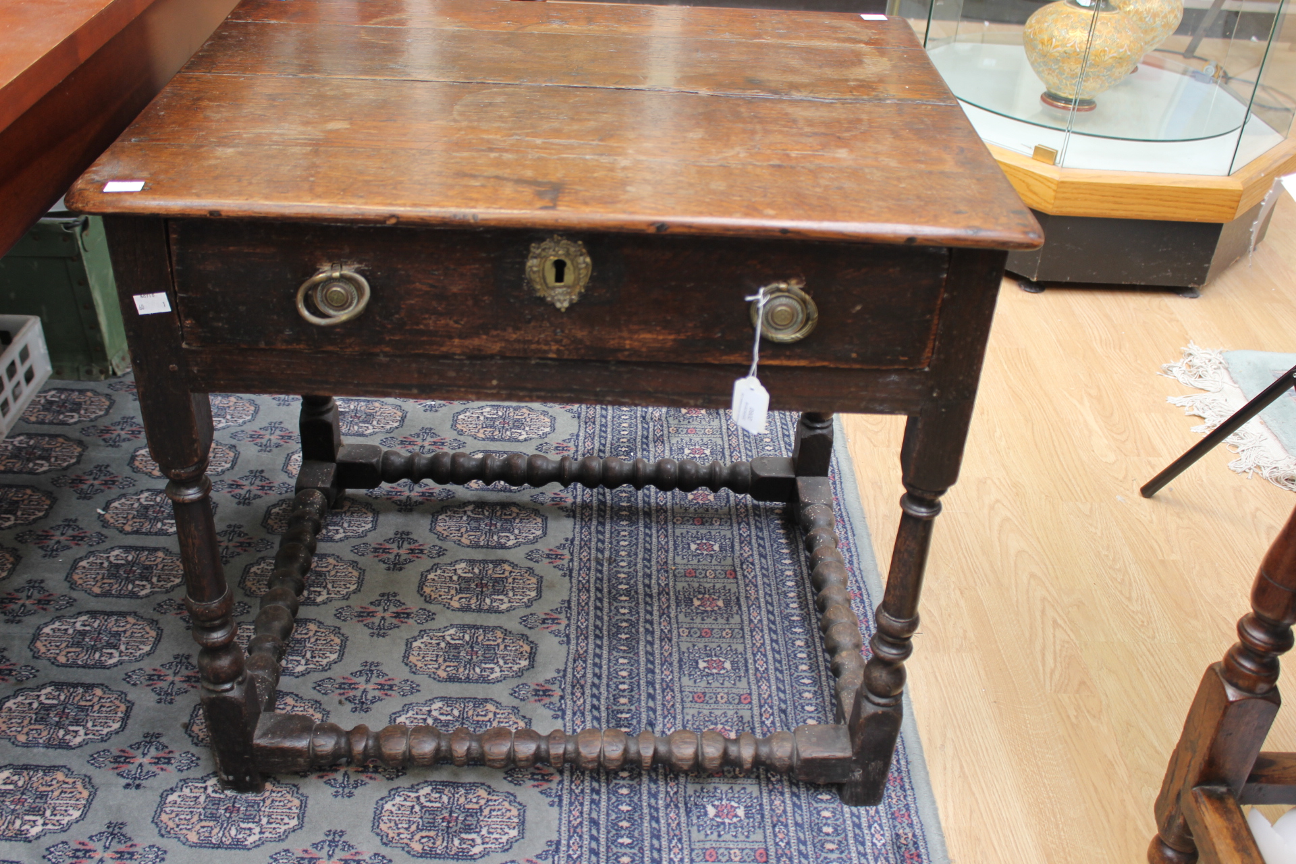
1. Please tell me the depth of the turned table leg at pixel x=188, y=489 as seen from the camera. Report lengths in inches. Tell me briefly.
The turned table leg at pixel x=188, y=489 has a depth from the camera of 58.8 inches.
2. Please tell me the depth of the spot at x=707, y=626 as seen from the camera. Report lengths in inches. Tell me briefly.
The spot at x=707, y=626 has a depth from the camera of 74.8 inches.
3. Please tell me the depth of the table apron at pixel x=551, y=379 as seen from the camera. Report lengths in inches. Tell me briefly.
The table apron at pixel x=551, y=379 has a depth from the camera of 56.4 inches.
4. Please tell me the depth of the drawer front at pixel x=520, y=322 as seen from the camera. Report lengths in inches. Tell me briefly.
The drawer front at pixel x=520, y=322 has a depth from the camera of 55.2 inches.
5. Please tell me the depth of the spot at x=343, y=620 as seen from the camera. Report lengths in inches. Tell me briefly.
The spot at x=343, y=620 has a depth from the camera of 74.1 inches.
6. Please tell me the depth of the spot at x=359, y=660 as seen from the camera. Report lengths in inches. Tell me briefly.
The spot at x=359, y=660 has a depth from the camera of 71.8 inches.
